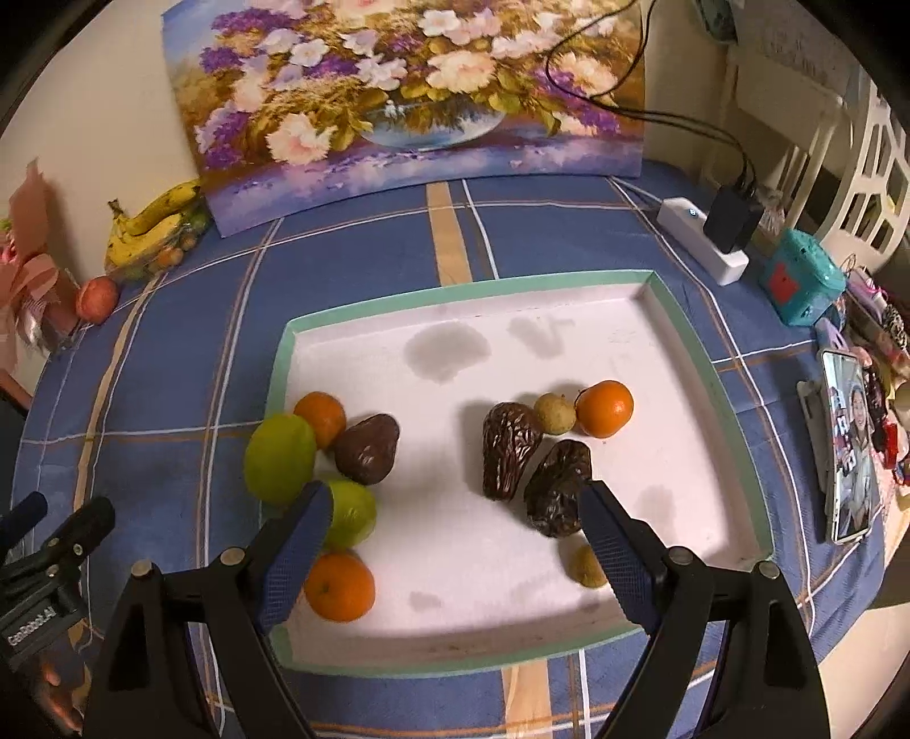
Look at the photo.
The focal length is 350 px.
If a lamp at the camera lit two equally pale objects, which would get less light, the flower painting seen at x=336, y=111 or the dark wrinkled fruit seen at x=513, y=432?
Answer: the flower painting
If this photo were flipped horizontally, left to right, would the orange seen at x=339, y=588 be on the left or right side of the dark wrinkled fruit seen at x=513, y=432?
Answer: right
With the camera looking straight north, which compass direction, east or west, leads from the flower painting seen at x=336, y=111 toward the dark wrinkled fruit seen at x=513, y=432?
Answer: east
